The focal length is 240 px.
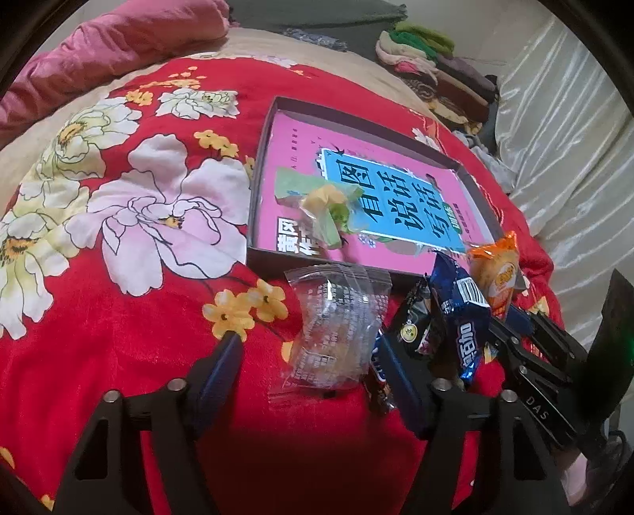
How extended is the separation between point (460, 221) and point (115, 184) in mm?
375

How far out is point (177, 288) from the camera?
0.111 metres

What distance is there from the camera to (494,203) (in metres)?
0.344

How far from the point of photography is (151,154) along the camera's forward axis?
0.151m

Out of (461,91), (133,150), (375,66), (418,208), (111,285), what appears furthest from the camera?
(461,91)

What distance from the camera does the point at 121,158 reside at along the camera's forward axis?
0.141m

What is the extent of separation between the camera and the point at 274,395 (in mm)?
111

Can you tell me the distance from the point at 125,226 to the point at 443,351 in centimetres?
21.1

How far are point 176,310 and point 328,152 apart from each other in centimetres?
21.6

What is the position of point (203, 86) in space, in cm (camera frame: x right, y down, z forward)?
(-15.2, -26.0, 24.5)

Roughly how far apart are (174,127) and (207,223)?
10.6cm

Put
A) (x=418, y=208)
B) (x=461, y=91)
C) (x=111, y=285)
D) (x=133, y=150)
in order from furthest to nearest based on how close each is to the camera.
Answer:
(x=461, y=91), (x=418, y=208), (x=133, y=150), (x=111, y=285)

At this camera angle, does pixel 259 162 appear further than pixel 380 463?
Yes

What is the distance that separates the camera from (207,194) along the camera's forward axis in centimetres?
16.6

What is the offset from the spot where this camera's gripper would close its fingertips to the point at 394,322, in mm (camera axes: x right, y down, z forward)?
(49, -4, 8)

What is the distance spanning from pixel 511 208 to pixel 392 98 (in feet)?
1.565

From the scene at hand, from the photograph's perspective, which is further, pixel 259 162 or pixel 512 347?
pixel 259 162

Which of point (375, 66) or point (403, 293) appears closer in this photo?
point (403, 293)

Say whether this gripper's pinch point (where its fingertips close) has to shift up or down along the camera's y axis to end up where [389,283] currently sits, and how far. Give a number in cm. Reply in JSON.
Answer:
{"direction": "up", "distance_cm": 2.8}

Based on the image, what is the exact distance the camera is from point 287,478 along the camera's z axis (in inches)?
3.55

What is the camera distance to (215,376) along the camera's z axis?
0.077 meters

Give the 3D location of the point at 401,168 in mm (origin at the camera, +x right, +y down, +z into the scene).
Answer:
(115, -132, 279)

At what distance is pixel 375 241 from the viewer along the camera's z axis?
19.4 cm

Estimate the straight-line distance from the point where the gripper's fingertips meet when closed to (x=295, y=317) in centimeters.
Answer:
1.3

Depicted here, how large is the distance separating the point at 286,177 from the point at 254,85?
9.48 inches

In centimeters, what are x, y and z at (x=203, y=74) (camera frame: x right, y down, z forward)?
(-17.8, -32.4, 27.5)

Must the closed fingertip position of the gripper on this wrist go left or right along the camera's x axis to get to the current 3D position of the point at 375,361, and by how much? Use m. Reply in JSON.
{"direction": "right", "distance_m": 0.036}
